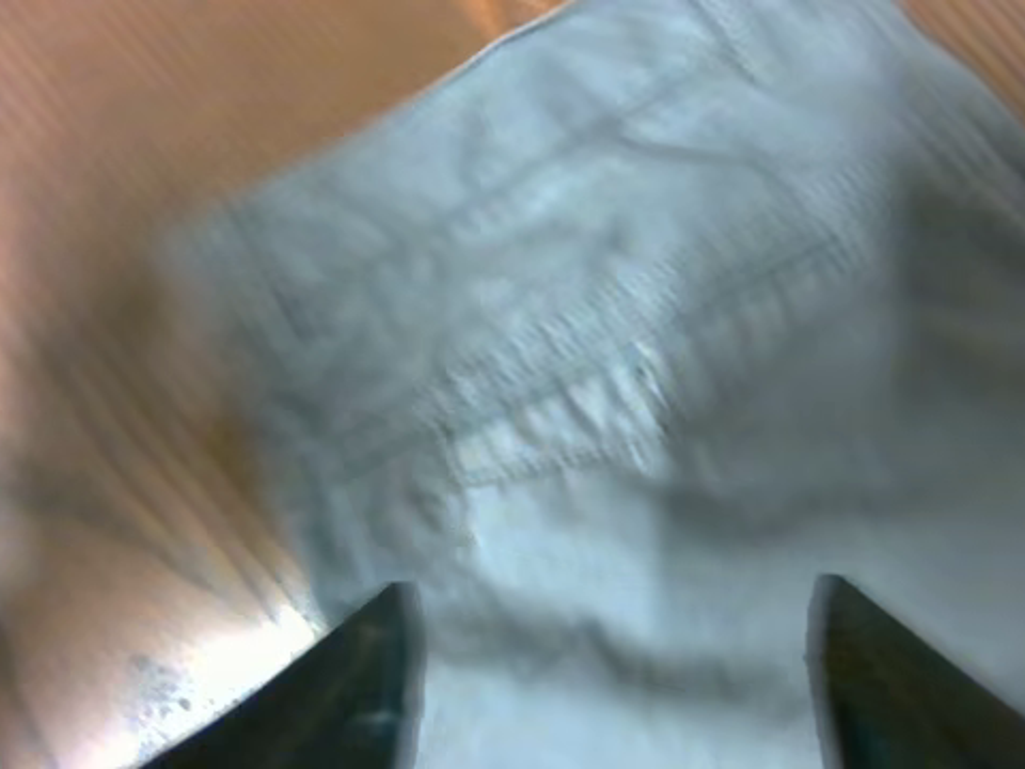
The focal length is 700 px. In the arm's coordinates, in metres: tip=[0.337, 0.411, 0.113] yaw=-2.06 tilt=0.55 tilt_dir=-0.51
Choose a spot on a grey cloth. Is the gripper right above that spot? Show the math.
Grey cloth: pixel (699, 332)
Spot straight below the gripper: (606, 538)
Gap right in the image ≈ 0.030 m
Gap up in the image ≈ 0.066 m
Image right, in the arm's axes = (cos(yaw), sin(yaw)) = (cos(-2.06), sin(-2.06)) = (-0.470, -0.883)
Image up, in the arm's axes = (-sin(yaw), cos(yaw)) = (0.883, -0.470)
Move = gap right × image right + gap up × image up = 0.030 × (-0.470, -0.883) + 0.066 × (0.883, -0.470) = (0.044, -0.058) m
New position = tip + move = (0.337, 0.411) + (0.044, -0.058) = (0.381, 0.353) m
Distance to move = √(0.044² + (-0.058)²) = 0.073 m
Lined up (within 0.02 m)? 0.073 ≥ 0.02, so no
